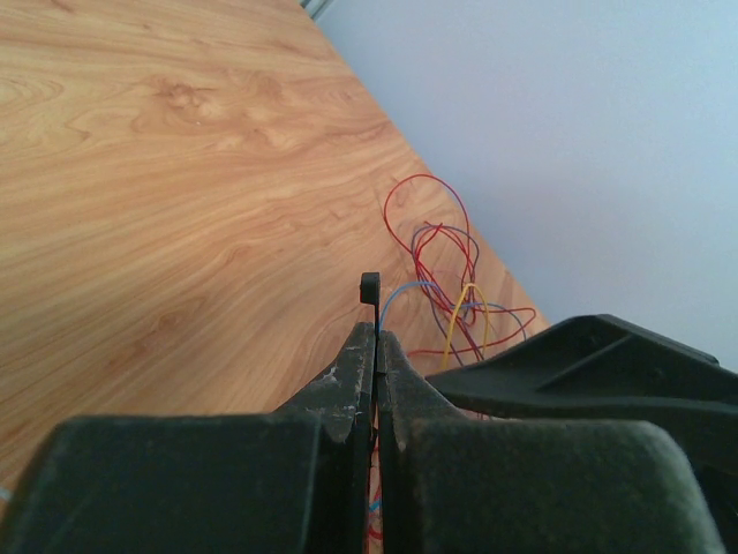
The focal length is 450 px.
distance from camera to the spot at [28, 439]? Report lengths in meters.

0.125 m

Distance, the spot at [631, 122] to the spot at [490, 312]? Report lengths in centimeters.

33.1 cm

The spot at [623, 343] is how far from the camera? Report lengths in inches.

6.4 in

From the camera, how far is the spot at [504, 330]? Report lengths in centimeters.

47.1 cm

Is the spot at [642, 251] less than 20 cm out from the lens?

no

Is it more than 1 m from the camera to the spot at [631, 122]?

no

